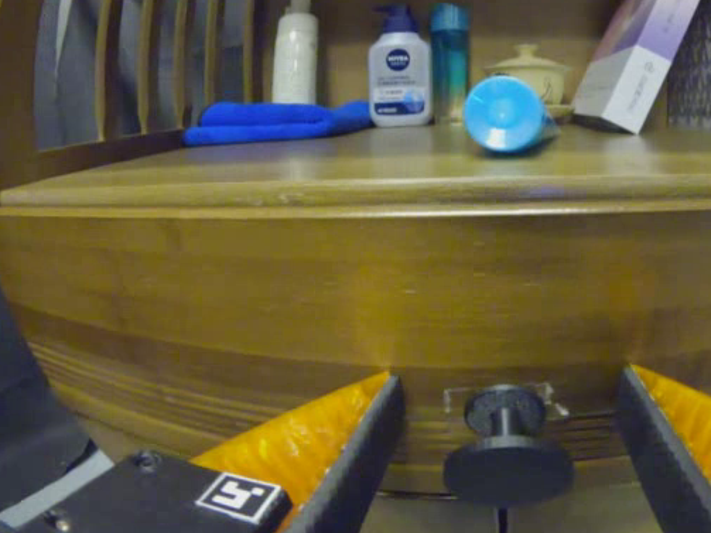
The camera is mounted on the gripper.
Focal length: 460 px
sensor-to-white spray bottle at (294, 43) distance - 43.0 centimetres.
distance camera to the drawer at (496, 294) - 13.0 centimetres.
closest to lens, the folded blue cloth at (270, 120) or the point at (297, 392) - The point at (297, 392).
